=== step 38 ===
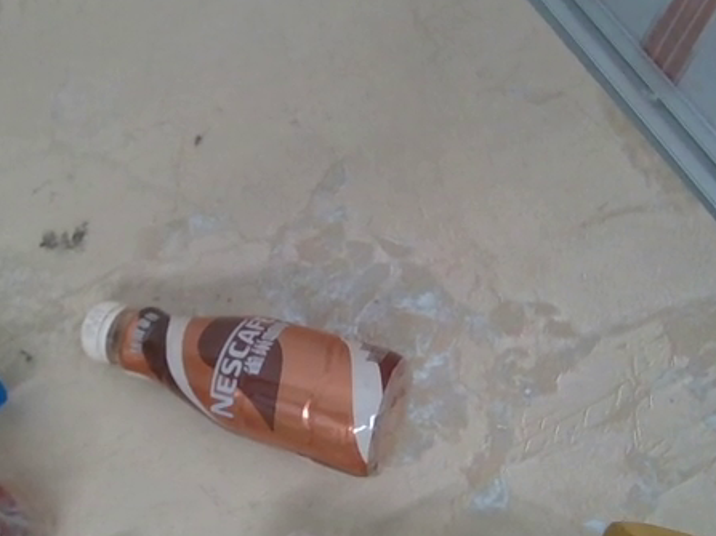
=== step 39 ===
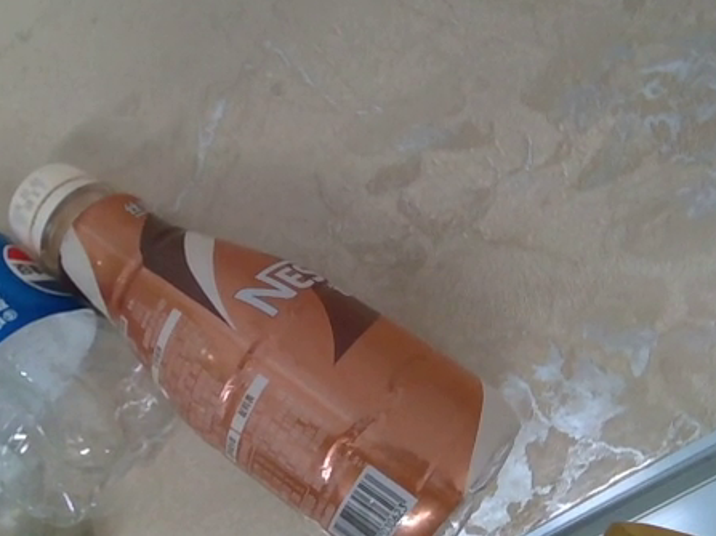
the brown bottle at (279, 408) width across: 5.3 centimeters
